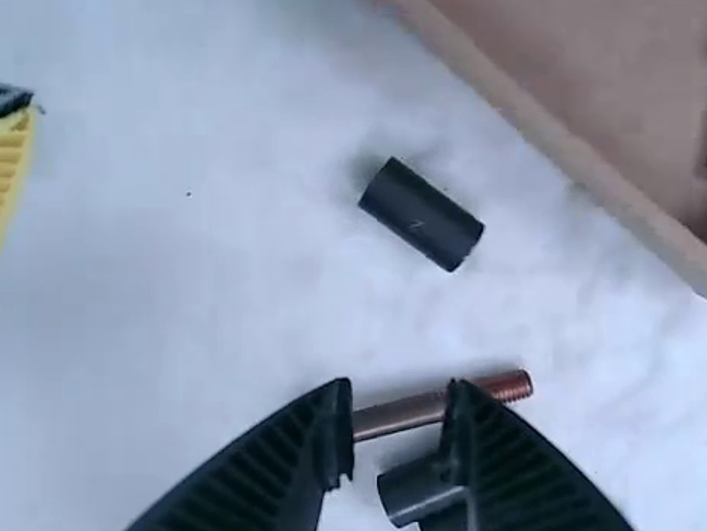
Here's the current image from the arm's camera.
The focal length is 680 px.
The distance from the camera to the point at column 203, row 197 is 0.205 m.
Taking depth into account, the point at column 203, row 197 and the point at column 619, row 153 are 0.123 m apart.
Looking through the camera, the point at column 124, row 244 is about 0.208 m away.
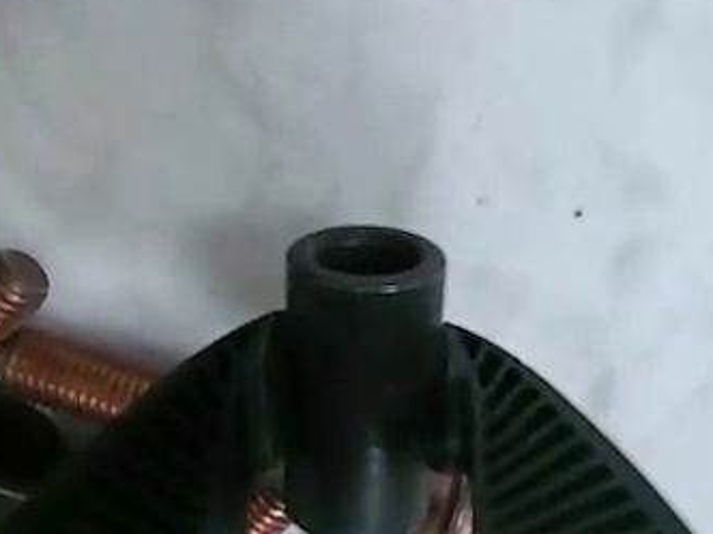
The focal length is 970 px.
The distance from the camera to the point at column 626, row 258 is 0.131 m.
Taking depth into account, the point at column 379, row 354 and the black sleeve seen at column 364, row 382 are 0.004 m apart.
Looking through the camera, the point at column 78, row 232 is about 0.134 m away.
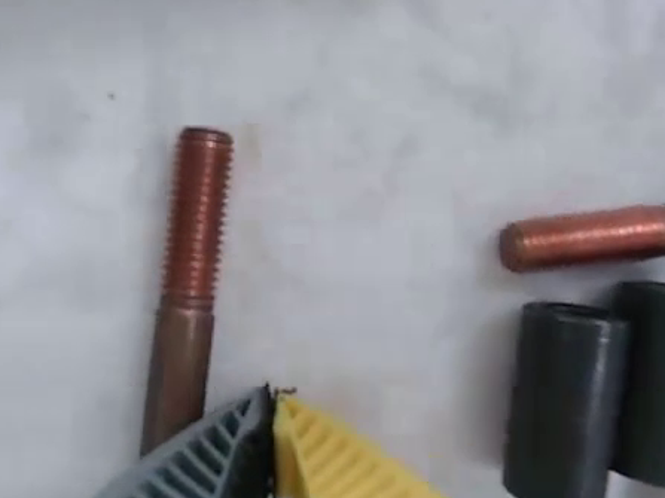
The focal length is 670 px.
The distance from the camera to the copper bolt seen at column 192, row 269 is 0.126 m.
Taking depth into account, the copper bolt seen at column 192, row 269 and the point at column 60, row 228 are 0.026 m apart.
Looking through the camera, the point at column 60, row 228 is about 0.125 m away.
